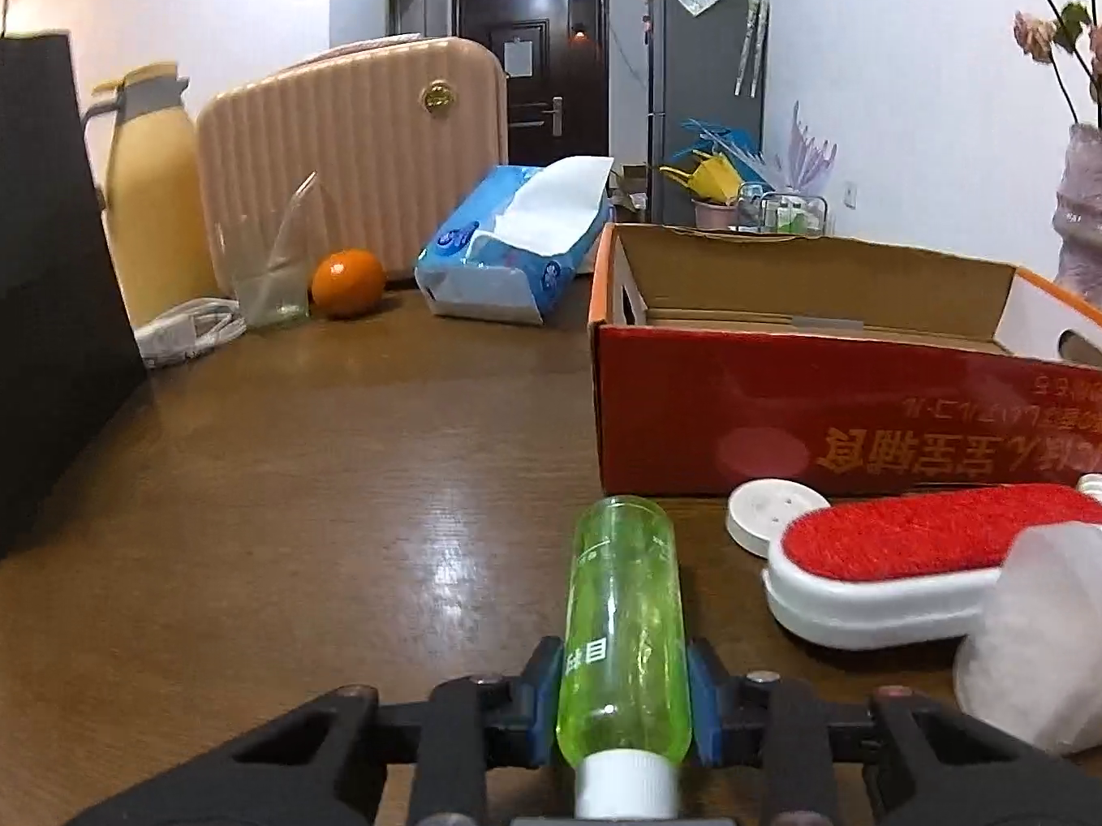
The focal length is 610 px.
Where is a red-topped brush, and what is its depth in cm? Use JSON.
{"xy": [930, 564], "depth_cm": 15.8}
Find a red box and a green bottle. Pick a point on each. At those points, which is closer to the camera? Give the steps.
Red box: pixel (874, 439), depth ≈ 22.9 cm
Green bottle: pixel (627, 612), depth ≈ 14.2 cm
Depths: 14.2 < 22.9
Closer: green bottle
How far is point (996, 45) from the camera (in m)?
0.822
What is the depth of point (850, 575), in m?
0.160
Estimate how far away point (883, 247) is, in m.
0.389
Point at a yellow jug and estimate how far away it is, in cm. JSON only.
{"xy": [156, 187], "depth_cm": 41.9}
